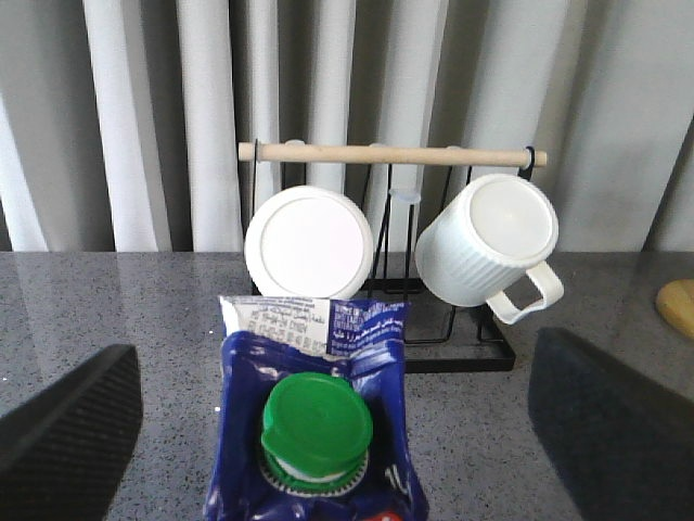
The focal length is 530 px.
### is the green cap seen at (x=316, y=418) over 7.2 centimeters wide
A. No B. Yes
A

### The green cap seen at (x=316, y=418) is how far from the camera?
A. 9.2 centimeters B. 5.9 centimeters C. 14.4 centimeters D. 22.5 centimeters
C

